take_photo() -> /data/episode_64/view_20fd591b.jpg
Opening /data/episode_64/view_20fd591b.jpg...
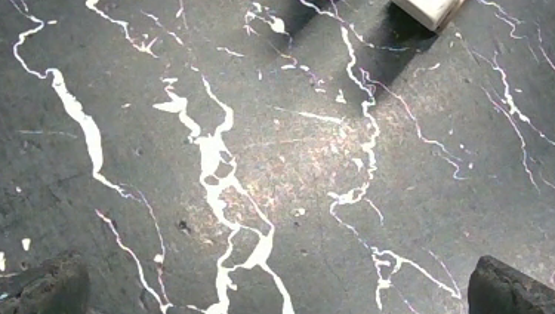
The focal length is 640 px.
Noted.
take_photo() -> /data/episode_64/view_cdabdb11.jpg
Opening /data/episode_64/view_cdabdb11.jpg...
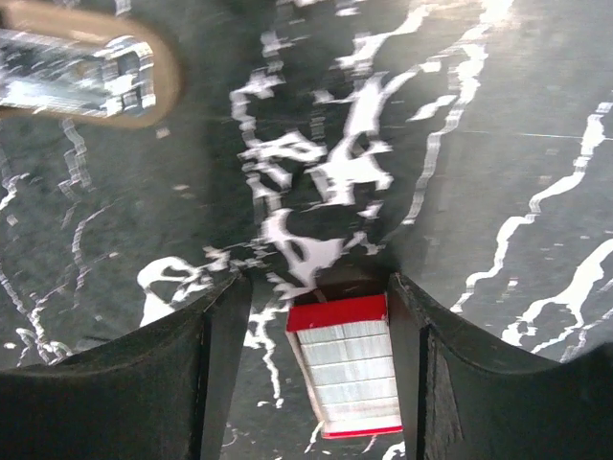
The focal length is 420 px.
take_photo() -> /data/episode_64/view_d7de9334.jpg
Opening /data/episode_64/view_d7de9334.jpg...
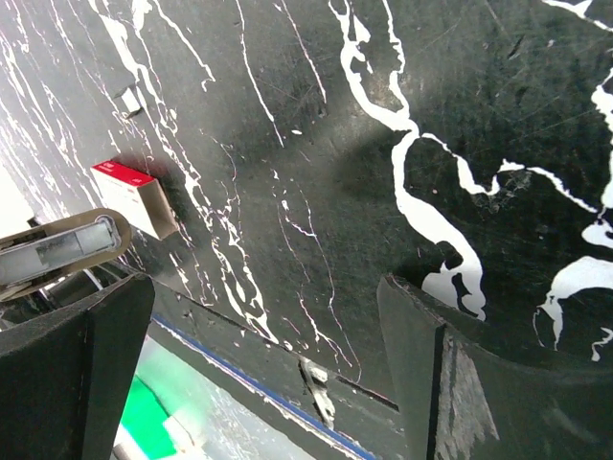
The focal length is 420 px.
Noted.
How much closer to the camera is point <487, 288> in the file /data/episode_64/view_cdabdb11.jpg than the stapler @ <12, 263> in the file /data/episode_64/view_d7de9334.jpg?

2.5 cm

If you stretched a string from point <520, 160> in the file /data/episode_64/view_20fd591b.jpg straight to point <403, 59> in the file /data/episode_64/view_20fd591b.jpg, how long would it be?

6.7 cm

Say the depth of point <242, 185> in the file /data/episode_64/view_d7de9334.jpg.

18.6 cm

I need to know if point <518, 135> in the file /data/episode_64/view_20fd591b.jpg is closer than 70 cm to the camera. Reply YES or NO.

YES

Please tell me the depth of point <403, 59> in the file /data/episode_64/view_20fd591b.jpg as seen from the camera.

28.2 cm

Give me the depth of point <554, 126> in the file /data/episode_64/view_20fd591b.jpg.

28.0 cm

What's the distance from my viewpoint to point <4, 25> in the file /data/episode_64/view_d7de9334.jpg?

28.6 cm

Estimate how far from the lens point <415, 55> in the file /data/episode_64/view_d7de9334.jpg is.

10.3 cm

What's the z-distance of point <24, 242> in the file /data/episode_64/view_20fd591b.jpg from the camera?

25.7 cm

